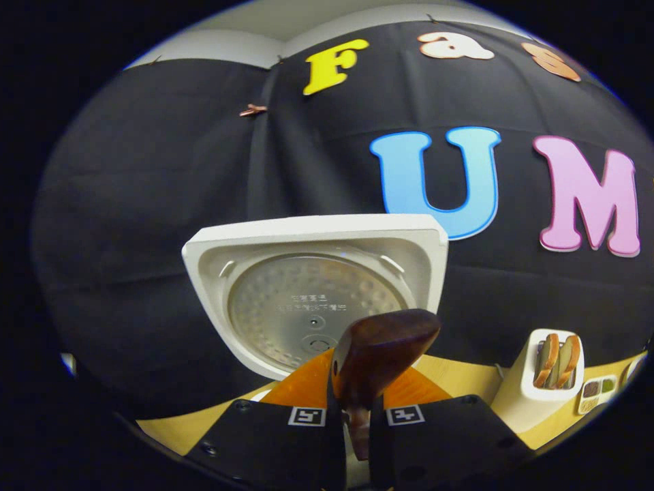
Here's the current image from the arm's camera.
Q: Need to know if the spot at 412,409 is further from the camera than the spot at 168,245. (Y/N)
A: N
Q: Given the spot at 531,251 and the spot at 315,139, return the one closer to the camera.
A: the spot at 531,251
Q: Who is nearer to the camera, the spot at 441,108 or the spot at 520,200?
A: the spot at 520,200
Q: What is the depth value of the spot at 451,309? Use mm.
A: 485 mm
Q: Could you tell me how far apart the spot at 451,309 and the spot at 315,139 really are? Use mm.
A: 696 mm
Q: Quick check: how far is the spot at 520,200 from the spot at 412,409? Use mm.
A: 522 mm
